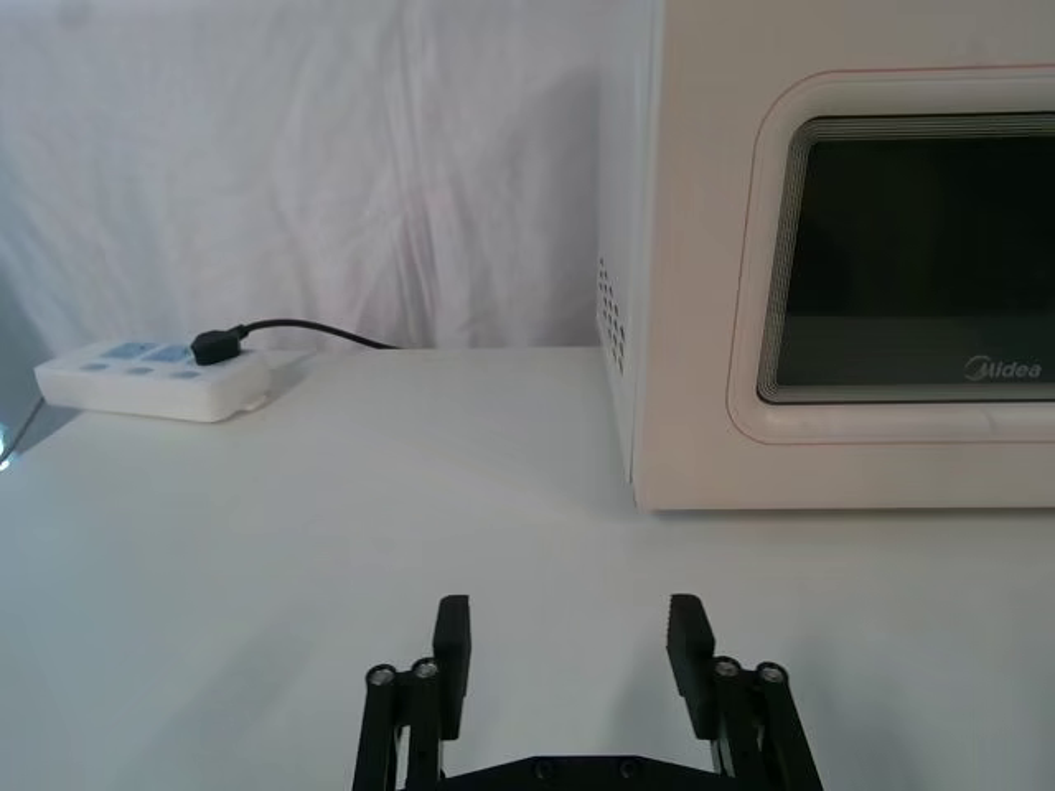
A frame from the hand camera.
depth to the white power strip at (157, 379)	47 centimeters
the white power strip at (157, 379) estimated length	18 centimeters
